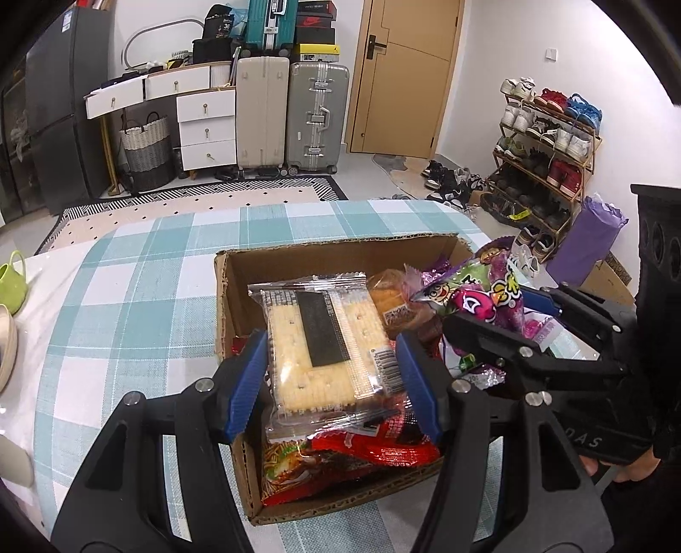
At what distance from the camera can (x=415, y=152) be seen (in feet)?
9.686

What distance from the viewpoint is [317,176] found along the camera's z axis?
1894 mm

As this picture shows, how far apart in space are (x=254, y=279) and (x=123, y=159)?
2.455 meters

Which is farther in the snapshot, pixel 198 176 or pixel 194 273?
pixel 198 176

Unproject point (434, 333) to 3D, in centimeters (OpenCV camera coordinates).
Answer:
(7.2, 5.1, 17.8)

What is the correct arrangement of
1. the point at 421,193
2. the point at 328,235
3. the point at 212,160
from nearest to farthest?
the point at 328,235 → the point at 212,160 → the point at 421,193

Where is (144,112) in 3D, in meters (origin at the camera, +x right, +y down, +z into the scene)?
(-1.612, -1.282, 1.472)

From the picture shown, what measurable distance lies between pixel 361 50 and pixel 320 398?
284.2 centimetres

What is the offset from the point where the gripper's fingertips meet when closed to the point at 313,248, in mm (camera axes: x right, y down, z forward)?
(-20, -49, 108)

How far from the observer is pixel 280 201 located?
5.080ft

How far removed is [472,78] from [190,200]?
3.141 metres

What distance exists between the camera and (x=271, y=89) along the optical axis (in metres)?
1.380

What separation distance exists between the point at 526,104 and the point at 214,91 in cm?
229.4

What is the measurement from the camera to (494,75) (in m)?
1.826

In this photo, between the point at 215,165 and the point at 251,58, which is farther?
the point at 215,165

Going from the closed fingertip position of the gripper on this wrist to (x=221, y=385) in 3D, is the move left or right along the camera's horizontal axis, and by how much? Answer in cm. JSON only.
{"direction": "left", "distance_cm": 3.9}

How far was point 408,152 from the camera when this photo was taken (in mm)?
2932

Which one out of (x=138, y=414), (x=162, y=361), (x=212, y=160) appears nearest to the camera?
(x=138, y=414)

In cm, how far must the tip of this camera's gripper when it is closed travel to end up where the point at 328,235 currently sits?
37.3

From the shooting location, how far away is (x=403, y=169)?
239.8 centimetres

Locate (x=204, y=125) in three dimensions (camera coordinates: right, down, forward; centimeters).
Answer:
(-89.1, -94.6, 143.1)

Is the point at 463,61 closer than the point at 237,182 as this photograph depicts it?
No

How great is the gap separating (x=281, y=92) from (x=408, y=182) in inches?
50.86

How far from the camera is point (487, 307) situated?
0.160 meters

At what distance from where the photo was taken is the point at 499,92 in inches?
73.25

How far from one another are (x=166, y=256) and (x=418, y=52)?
3.090m

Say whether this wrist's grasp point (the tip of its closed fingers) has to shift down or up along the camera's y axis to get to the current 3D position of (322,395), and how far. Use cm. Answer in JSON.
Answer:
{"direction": "down", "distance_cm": 3.1}
